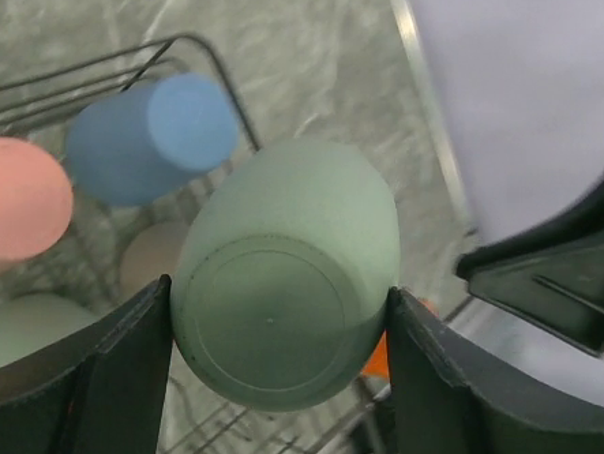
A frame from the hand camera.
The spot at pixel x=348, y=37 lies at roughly 635 millimeters from the camera.
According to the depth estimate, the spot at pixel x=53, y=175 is 275 millimeters from the camera.
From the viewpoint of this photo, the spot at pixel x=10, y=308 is 393 millimeters away.
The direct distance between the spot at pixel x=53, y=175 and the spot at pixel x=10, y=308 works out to 171 millimeters.
